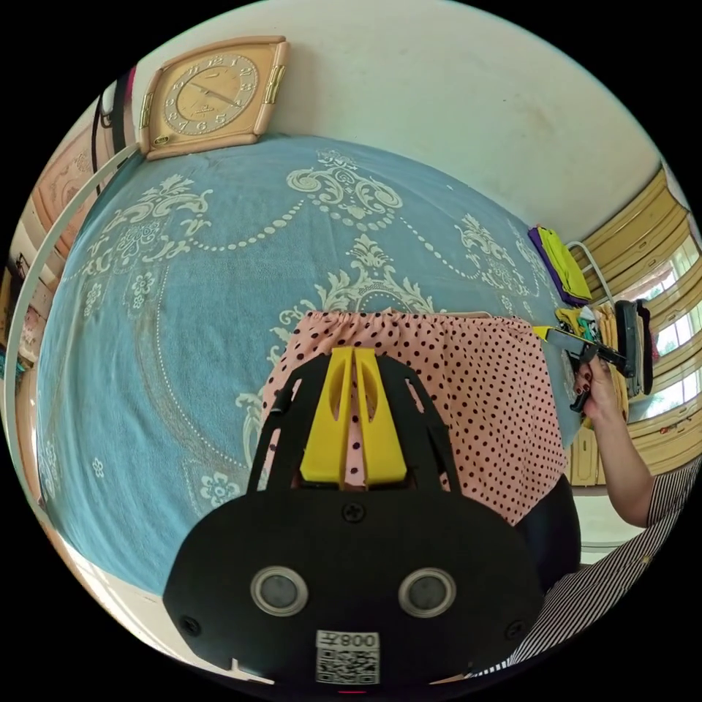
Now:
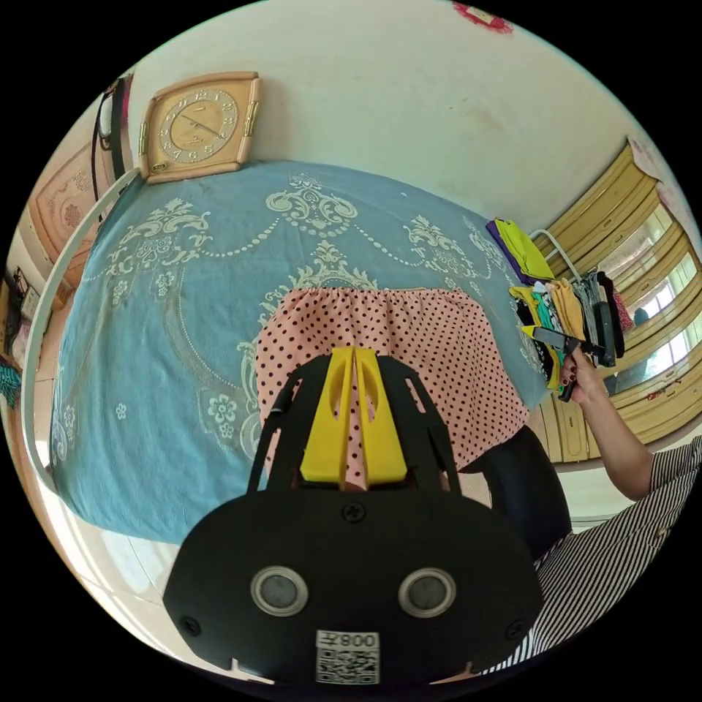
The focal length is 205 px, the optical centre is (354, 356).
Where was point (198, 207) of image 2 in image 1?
[199, 184]
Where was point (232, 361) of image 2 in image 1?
[229, 423]
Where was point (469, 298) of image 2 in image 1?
[527, 329]
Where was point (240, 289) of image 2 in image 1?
[242, 304]
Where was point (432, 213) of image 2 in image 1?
[479, 213]
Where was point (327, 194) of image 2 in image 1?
[364, 177]
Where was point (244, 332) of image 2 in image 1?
[246, 376]
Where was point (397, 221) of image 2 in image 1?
[447, 218]
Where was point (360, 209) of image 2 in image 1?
[404, 198]
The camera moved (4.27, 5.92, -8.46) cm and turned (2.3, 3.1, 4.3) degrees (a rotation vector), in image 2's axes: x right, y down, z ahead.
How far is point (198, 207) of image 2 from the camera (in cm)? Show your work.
Match in image 1: (199, 184)
Lens distortion: too large to triangulate
Depth by eye: about 27.6 cm
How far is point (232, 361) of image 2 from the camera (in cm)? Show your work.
Match in image 1: (229, 423)
Lens distortion: too large to triangulate
Depth by eye: about 21.5 cm
